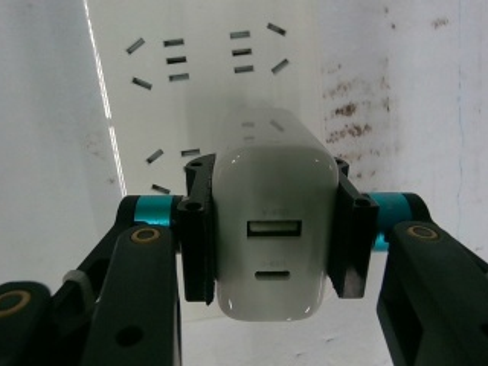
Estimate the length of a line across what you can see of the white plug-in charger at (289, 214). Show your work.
Physical size: about 3.0 cm
Edges: (215, 214), (333, 214)
Size in the image = 333 - 215 = 118 px
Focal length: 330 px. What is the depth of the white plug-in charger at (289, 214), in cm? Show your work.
Depth = focal length * physical size / size in the image = 330 * 3.0 / 118 = 8.4 cm
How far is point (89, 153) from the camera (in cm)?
15.7
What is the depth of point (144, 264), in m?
0.06
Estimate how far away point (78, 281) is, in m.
0.07
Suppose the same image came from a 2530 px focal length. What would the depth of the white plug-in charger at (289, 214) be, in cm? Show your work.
Depth = focal length * physical size / size in the image = 2530 * 3.0 / 118 = 64.3 cm
